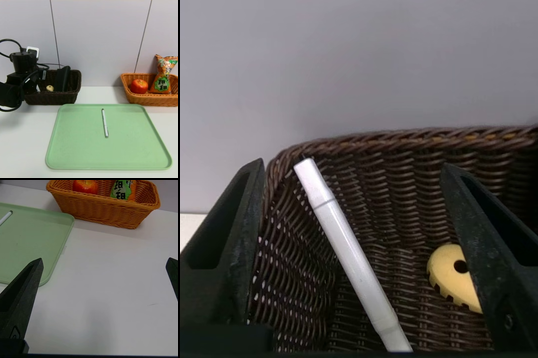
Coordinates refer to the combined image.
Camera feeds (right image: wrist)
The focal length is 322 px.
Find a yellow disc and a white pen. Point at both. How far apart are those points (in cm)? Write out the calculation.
Yellow disc: pixel (449, 275), depth ≈ 21.7 cm
White pen: pixel (347, 249), depth ≈ 20.2 cm
Gap in the image plane ≈ 7.4 cm
Depth gap = 21.7 − 20.2 = 1.5 cm
Total distance = √(gap in the image plane² + depth gap²) = √(7.4² + 1.5²) = 7.6 cm
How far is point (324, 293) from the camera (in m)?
0.246
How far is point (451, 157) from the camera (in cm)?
20.0
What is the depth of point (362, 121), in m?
0.216
